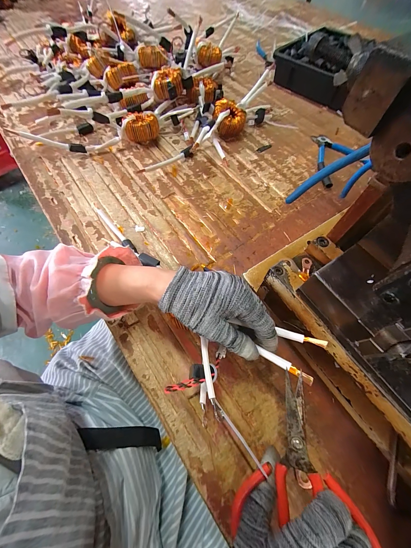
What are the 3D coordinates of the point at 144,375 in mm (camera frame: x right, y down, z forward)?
(-75, 126, 265)

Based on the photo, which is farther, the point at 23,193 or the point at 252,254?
the point at 23,193

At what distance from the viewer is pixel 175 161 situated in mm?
426

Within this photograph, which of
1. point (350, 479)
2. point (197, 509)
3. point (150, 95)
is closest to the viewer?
point (350, 479)

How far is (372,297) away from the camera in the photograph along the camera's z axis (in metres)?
0.182

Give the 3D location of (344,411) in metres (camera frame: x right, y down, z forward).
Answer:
(0.165, 0.164, 0.256)

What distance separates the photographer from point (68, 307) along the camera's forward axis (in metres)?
0.252

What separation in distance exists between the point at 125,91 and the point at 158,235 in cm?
33.5

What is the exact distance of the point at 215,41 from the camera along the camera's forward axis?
584mm

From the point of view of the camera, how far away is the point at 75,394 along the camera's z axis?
339mm

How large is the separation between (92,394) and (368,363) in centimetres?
38.1

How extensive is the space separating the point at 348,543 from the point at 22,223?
1.622 m

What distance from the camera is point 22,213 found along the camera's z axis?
3.899 ft

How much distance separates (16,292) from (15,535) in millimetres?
209

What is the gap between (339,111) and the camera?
505 mm

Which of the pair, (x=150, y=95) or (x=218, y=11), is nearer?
(x=150, y=95)

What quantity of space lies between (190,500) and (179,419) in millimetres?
233

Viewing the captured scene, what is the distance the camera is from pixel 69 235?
35.1cm

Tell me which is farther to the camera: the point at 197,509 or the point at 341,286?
the point at 197,509

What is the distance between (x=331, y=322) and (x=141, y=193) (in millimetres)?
364

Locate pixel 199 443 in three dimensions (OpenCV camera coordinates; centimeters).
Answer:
(-0.7, 18.7, 23.8)

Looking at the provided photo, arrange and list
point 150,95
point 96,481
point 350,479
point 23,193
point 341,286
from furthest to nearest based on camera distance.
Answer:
point 23,193 → point 150,95 → point 96,481 → point 350,479 → point 341,286

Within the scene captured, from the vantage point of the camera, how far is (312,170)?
430 millimetres
